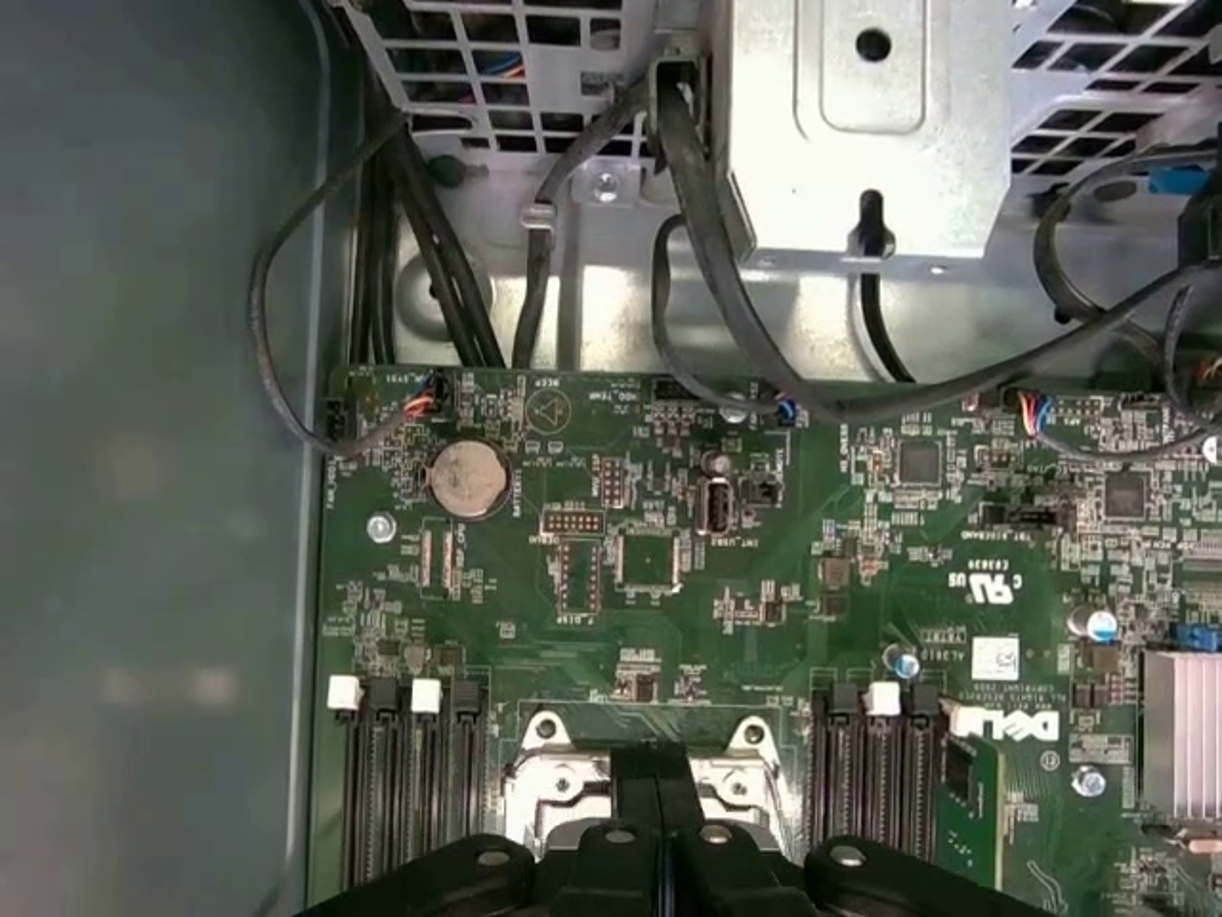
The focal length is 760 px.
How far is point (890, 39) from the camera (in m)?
0.127
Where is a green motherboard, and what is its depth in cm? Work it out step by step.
Location: (631, 558)
Edge pixels: (318, 633), (1182, 648)
Size in the image = √((1182 − 318)² + (648 − 633)²) = 864 px
True size ≈ 23.6 cm
Distance from the camera = focal length × true size / size in the image = 760 × 23.6 / 864 = 20.8 cm
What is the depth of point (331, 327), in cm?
20.8
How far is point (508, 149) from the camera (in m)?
0.213
